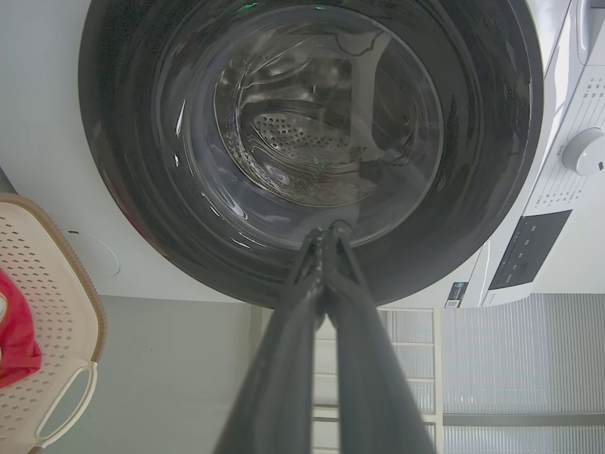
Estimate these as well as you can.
When the spot at 29,260 and the spot at 474,191 are compared by distance to the camera, the closer is the spot at 474,191.
In camera coordinates, the basket at pixel 49,297 has a depth of 50 cm.
The spot at 26,403 sits 45 cm from the camera.
